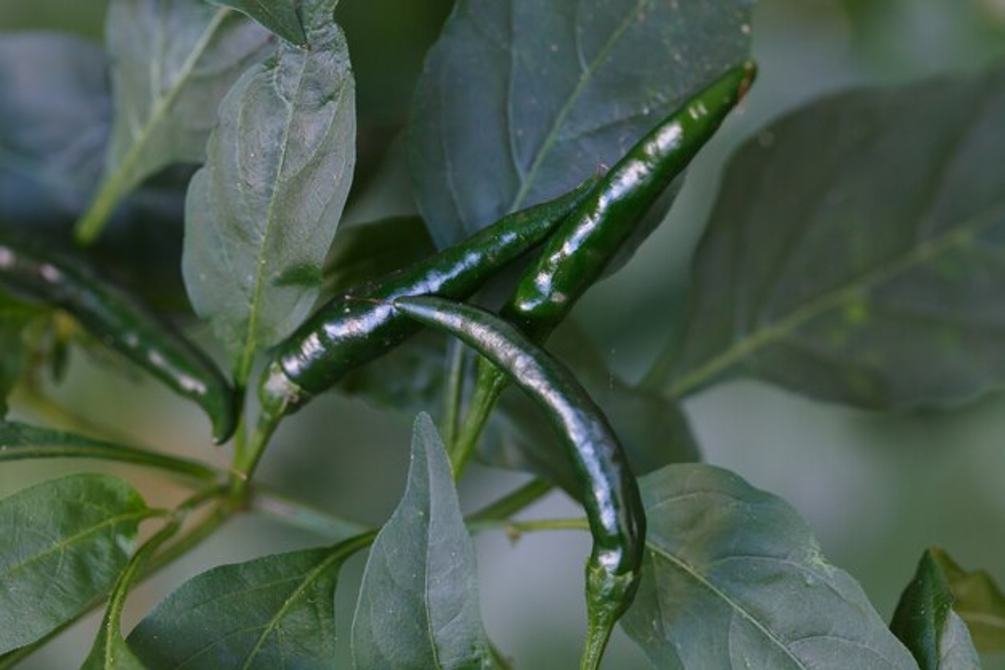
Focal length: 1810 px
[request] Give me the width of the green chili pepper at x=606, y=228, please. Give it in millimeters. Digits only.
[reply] 8
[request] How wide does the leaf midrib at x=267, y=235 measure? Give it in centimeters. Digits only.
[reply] 0.1
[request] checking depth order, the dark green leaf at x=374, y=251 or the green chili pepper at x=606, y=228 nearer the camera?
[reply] green chili pepper
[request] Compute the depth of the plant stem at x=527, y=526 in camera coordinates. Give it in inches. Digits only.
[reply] 12.1
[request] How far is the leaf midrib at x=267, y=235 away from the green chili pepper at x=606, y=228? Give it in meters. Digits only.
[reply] 0.052
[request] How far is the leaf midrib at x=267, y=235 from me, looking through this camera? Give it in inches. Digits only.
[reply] 10.8
